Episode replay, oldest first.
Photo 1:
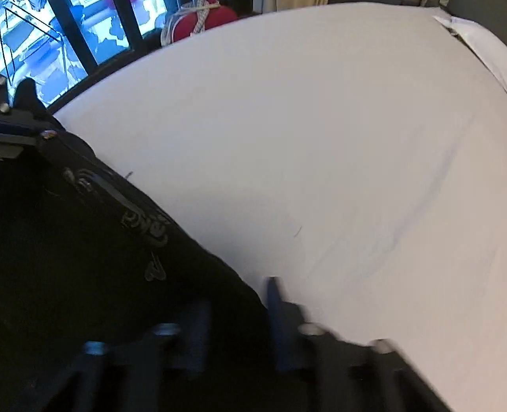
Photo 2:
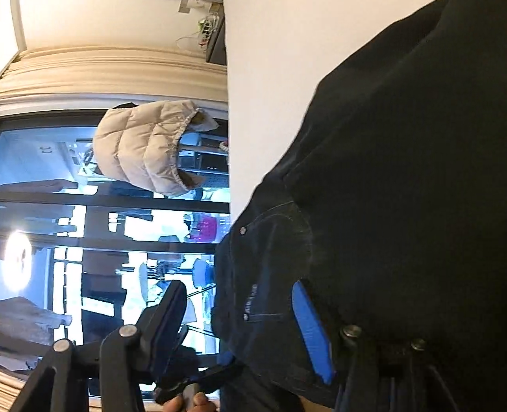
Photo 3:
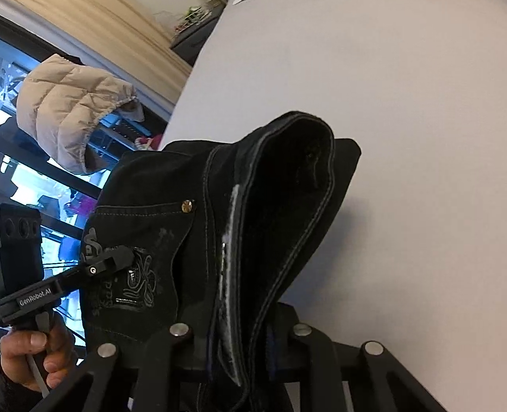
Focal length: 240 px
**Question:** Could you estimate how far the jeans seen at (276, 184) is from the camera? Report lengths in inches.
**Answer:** 4.5 inches

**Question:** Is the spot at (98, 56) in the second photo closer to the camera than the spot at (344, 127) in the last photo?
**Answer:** Nope

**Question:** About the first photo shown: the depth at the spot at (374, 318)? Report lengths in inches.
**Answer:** 6.4 inches

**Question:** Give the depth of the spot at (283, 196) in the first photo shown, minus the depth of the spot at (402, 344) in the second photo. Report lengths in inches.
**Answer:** 5.0 inches

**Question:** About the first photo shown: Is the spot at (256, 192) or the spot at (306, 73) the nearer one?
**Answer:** The spot at (256, 192)

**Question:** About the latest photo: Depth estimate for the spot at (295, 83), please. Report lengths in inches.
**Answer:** 13.9 inches

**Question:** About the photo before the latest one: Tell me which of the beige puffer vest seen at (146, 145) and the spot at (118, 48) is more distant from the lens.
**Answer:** The spot at (118, 48)

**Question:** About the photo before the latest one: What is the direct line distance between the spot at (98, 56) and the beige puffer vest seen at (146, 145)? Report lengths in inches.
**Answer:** 45.4 inches

